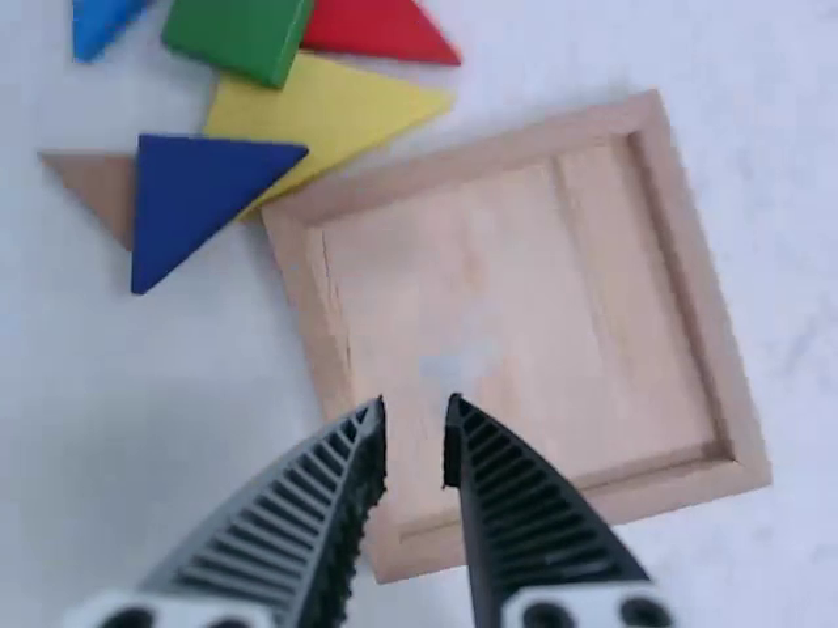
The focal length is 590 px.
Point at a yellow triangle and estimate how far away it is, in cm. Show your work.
Location: (320, 119)
Edge pixels: (294, 56), (348, 159)
Apparent size = √((348 − 294)² + (159 − 56)²) = 116 px
Real size ≈ 3.4 cm
Distance from the camera = focal length × real size ÷ apparent size = 590 × 3.4 ÷ 116 = 17.3 cm
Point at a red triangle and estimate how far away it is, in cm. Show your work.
Location: (380, 29)
Edge pixels: (310, 19), (442, 35)
Apparent size = √((442 − 310)² + (35 − 19)²) = 133 px
Real size ≈ 3.9 cm
Distance from the camera = focal length × real size ÷ apparent size = 590 × 3.9 ÷ 133 = 17.3 cm
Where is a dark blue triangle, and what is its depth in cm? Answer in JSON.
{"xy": [197, 195], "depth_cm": 17.2}
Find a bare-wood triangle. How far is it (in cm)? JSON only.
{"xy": [87, 185], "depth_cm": 17.8}
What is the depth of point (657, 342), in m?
0.175
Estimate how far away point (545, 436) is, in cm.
17.8
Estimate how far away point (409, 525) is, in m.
0.181
